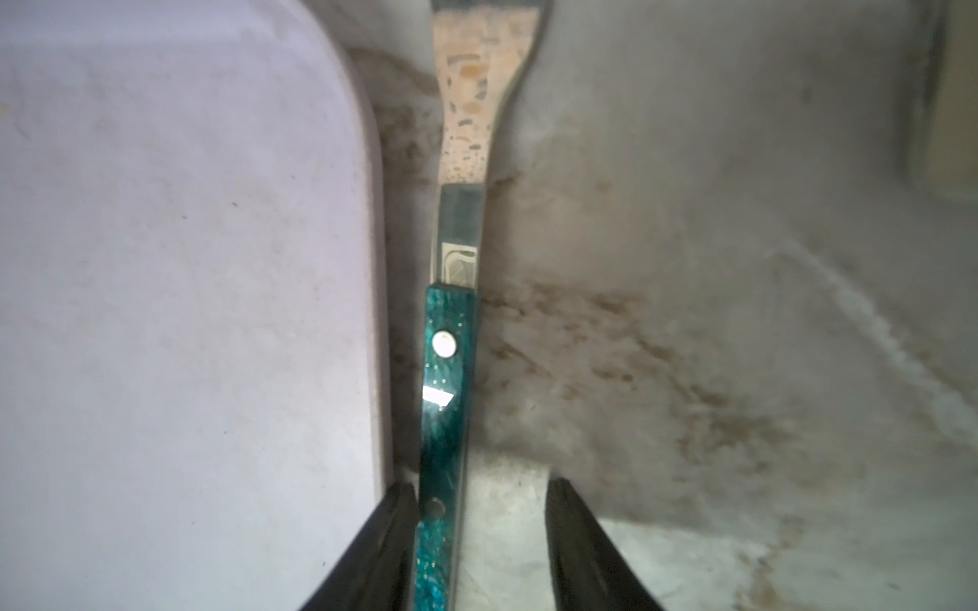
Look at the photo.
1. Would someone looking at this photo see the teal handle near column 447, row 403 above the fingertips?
Yes.
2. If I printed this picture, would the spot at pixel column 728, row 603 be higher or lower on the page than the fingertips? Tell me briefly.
In the picture, the spot at pixel column 728, row 603 appears lower than the fingertips.
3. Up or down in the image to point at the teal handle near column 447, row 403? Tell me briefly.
Head up to aim at the teal handle near column 447, row 403.
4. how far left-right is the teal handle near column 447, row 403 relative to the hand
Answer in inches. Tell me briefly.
It comes to 0.4 inches to the left.
